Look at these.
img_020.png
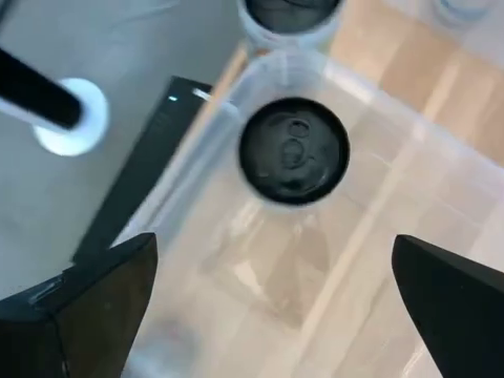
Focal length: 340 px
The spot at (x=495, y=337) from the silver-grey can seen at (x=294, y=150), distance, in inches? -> 4.8 inches
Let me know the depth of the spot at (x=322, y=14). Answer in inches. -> 8.2 inches
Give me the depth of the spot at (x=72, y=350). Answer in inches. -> 2.4 inches
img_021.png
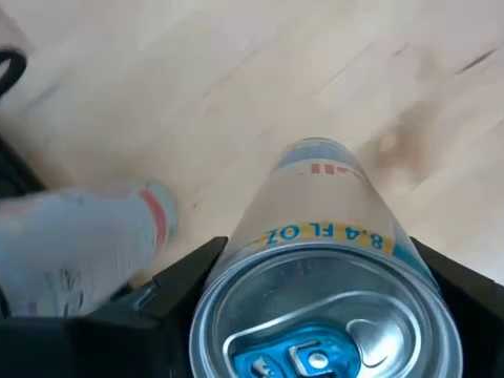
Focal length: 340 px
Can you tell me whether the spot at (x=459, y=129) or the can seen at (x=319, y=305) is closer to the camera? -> The can seen at (x=319, y=305)
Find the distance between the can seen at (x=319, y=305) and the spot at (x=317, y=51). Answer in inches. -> 7.8 inches
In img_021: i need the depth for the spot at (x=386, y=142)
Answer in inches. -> 8.8 inches
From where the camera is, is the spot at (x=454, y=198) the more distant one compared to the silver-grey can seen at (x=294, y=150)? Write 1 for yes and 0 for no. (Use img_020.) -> 1
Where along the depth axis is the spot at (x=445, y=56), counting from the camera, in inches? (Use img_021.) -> 8.6 inches
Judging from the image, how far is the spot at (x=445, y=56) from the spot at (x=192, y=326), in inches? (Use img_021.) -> 9.3 inches
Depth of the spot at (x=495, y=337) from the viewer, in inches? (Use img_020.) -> 2.7 inches
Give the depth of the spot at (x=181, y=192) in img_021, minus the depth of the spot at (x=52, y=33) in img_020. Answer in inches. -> -37.3 inches
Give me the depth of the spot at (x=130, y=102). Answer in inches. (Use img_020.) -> 44.9 inches
